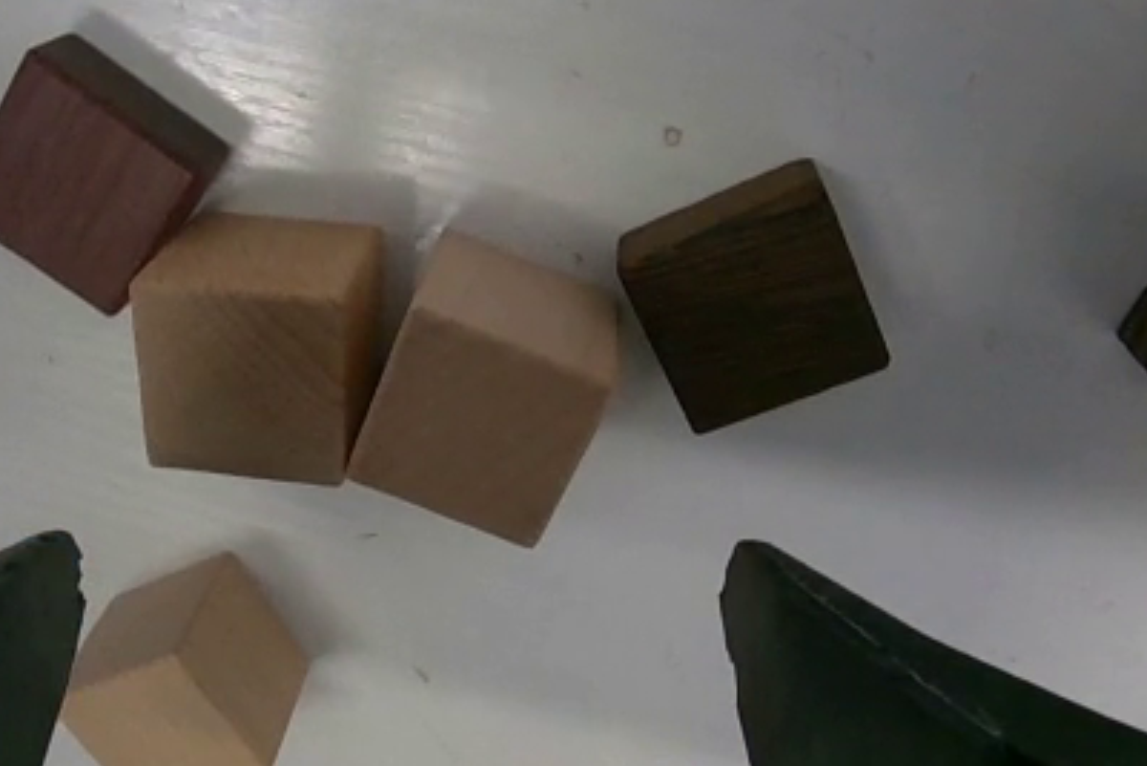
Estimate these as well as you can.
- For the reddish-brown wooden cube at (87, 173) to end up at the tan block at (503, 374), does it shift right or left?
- Right
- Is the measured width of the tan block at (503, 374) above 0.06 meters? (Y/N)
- N
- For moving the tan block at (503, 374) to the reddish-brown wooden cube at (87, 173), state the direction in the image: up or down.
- Up
